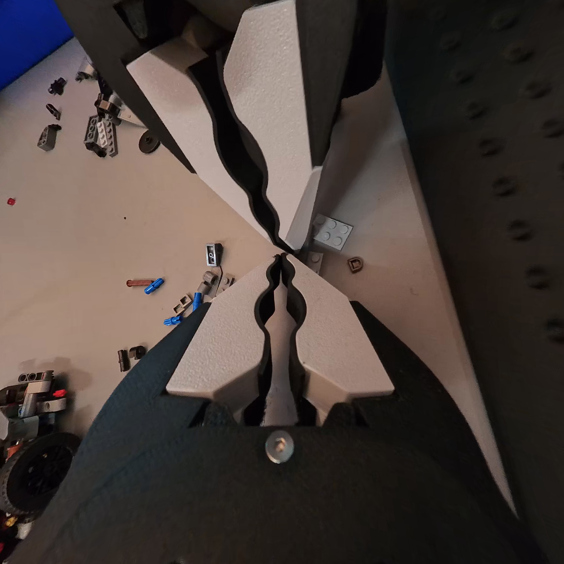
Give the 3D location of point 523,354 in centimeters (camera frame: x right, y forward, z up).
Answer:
(10.0, 9.8, -3.0)

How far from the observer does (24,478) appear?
0.148 meters

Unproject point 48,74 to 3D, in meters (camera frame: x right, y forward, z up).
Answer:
(-0.296, 0.299, 0.263)

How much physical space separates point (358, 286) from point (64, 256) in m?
0.271

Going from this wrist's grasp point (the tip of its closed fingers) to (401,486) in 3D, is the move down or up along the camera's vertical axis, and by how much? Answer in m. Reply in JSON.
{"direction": "down", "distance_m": 0.053}

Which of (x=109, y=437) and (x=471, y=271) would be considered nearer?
(x=109, y=437)

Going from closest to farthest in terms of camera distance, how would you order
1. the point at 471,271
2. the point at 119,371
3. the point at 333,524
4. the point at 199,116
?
1. the point at 333,524
2. the point at 199,116
3. the point at 471,271
4. the point at 119,371

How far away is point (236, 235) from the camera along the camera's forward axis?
172 mm

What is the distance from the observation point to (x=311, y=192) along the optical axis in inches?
3.75

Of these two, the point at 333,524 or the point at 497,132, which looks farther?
the point at 497,132

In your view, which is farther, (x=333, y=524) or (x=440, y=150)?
(x=440, y=150)

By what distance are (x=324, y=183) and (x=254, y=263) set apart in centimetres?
7.1

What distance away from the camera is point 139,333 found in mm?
184

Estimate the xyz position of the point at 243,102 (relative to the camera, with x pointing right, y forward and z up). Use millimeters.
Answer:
(-12, 74, 56)

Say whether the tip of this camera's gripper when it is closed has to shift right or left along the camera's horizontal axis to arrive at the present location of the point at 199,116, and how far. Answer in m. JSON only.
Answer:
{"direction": "left", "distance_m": 0.029}

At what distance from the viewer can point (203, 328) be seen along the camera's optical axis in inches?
3.26

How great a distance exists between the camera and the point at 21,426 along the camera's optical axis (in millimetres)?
167

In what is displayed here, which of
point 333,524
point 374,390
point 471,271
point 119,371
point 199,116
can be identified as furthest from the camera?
point 119,371

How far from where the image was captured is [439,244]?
12.7 centimetres

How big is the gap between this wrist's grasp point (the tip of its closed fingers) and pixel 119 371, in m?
0.155

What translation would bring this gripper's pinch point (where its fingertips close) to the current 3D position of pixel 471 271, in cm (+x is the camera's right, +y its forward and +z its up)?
(9.0, -3.9, -1.0)

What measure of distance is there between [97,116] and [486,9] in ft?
1.056

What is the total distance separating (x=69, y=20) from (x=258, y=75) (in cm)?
6.5

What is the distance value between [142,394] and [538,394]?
0.471ft

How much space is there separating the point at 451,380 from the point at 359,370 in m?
0.082

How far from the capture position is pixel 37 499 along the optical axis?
0.490ft

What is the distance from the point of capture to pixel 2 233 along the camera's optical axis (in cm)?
26.9
